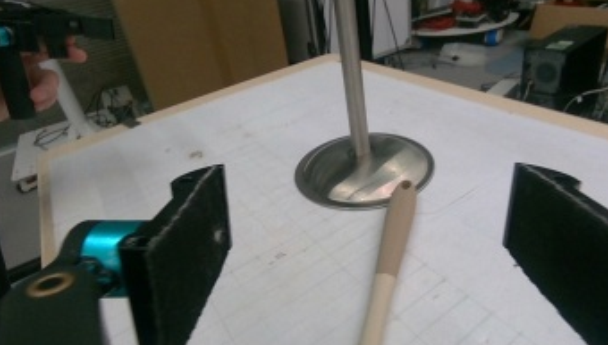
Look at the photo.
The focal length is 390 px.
Question: Guess how far the spatula at column 387, row 281 is from the lens.
Answer: 10.5 inches

Question: What depth would a depth sensor at the camera report for the stand at column 354, row 84?
Answer: 14.2 inches

Question: In the actual world, the stand at column 354, row 84 is how far from the spatula at column 387, row 281?
Answer: 7.2 inches

Question: At what distance from the camera does the spot at pixel column 478, row 319 appear?
Answer: 9.4 inches

Question: Roughly how far is the spot at pixel column 467, row 197 from the spot at pixel column 397, row 77 in the actual scene?
Answer: 13.2 inches

